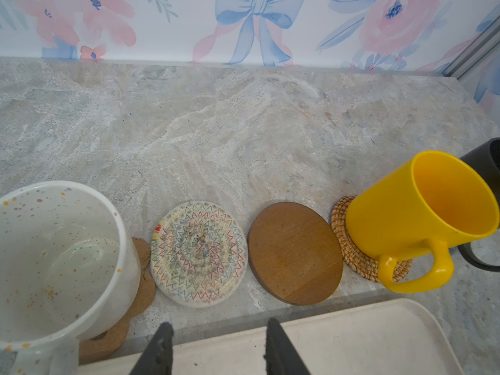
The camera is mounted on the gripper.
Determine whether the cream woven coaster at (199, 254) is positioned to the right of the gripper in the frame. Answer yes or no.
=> No
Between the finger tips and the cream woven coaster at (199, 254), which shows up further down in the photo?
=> The finger tips
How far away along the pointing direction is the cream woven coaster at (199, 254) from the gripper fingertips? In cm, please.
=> 13.2 cm
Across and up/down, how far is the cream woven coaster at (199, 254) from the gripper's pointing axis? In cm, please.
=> 1.5 cm to the left, 6.6 cm down
